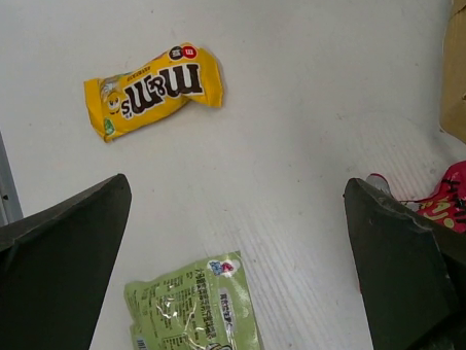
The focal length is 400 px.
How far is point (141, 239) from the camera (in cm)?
33.6
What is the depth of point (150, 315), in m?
0.306
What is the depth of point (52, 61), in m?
0.407
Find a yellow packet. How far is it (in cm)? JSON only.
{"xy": [152, 91], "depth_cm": 32.9}
